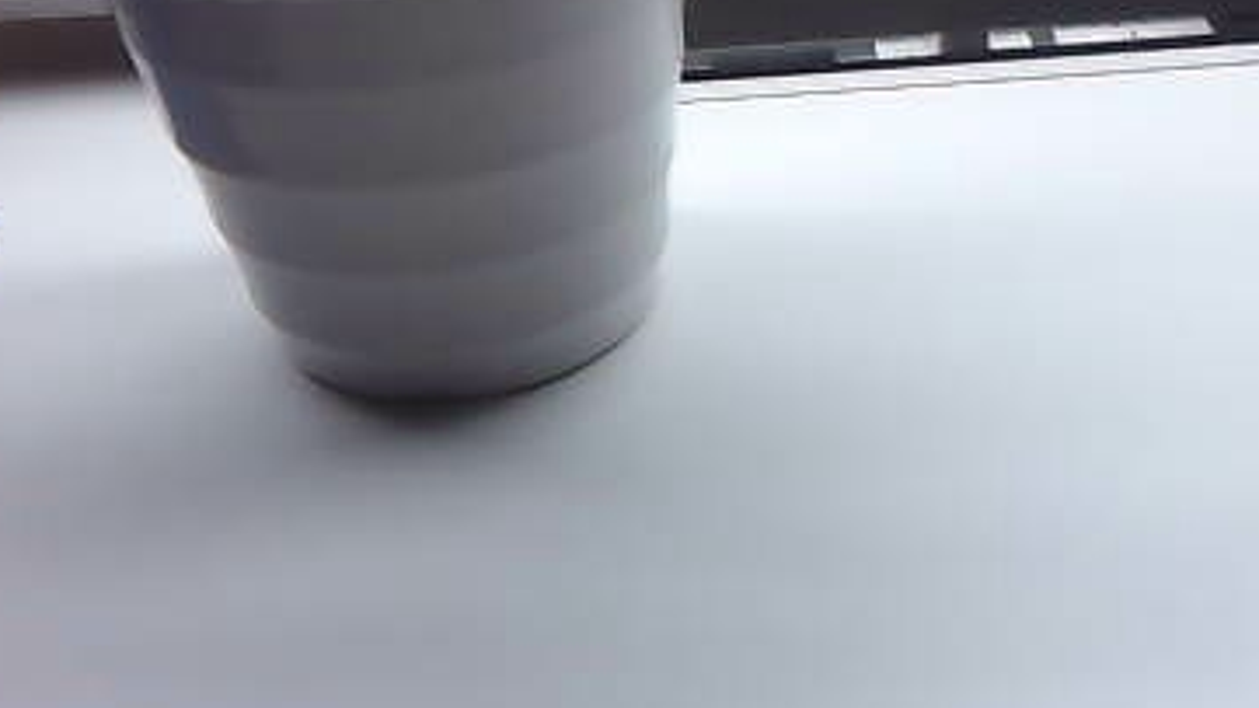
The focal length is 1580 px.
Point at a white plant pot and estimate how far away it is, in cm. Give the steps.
Pixel: (423, 148)
Opposite edges: (173, 134), (673, 92)
Size in pixels = sqrt((673 - 173)^2 + (134 - 92)^2) = 502 px
Real size ≈ 12.9 cm
Depth = focal length * real size / size in pixels = 1580 * 12.9 / 502 = 40.6 cm
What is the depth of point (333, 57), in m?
0.371
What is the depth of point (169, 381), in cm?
46.7
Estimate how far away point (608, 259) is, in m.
0.444
